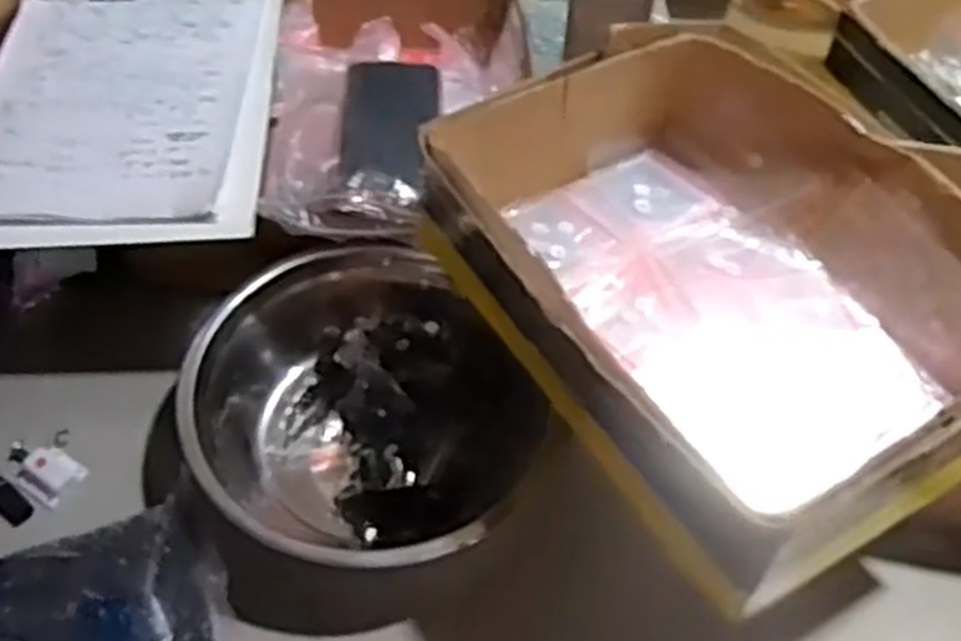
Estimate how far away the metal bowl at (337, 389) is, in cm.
66.4
